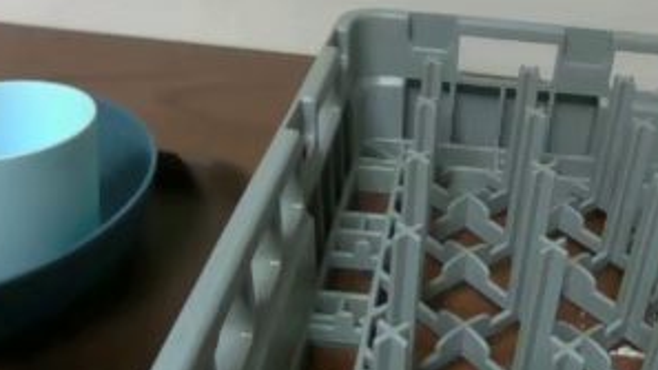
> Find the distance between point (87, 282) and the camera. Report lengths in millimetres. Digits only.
342
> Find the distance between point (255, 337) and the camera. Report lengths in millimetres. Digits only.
257
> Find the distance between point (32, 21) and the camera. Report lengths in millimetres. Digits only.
667
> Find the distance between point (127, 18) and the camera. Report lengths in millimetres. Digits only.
644
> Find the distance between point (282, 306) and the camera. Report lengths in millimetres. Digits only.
287
